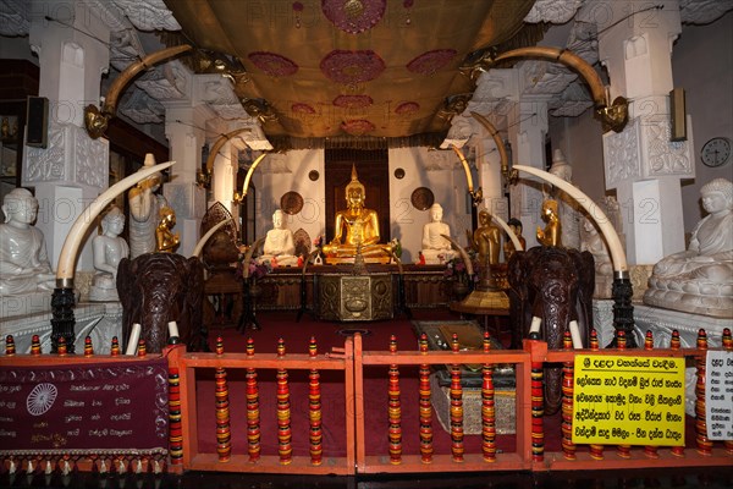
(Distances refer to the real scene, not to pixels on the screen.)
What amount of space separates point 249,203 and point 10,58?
6.28 metres

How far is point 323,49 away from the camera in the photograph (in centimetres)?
554

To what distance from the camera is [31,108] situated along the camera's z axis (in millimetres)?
3816

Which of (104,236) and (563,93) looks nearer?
(104,236)

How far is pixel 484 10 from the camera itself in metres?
4.61

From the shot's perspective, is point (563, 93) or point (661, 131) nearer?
point (661, 131)

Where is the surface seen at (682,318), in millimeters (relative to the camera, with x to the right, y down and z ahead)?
(2121, 496, 2680)

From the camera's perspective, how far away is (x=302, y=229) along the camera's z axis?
11.5m

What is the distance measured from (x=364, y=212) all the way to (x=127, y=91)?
5.08 m

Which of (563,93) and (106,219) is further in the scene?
(563,93)

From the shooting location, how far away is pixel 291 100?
7613 millimetres

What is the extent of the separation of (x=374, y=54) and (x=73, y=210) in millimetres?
4227

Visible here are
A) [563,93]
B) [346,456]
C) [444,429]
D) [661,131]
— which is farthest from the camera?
[563,93]

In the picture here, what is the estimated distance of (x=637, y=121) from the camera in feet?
12.7

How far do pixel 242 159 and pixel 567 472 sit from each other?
10.6m

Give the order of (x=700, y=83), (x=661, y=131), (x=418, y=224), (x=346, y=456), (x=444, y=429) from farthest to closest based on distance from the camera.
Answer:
(x=418, y=224)
(x=700, y=83)
(x=661, y=131)
(x=444, y=429)
(x=346, y=456)

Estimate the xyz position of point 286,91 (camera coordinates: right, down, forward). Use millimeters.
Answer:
(-1426, -2732, 7109)

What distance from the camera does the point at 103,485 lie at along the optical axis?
1.87 metres

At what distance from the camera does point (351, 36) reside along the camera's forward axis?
5.16 metres

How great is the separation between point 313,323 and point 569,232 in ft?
12.9

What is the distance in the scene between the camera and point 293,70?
6.20 meters

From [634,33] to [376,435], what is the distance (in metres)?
4.45

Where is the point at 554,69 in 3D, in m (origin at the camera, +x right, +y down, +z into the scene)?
(2.79, -2.61, 5.94)
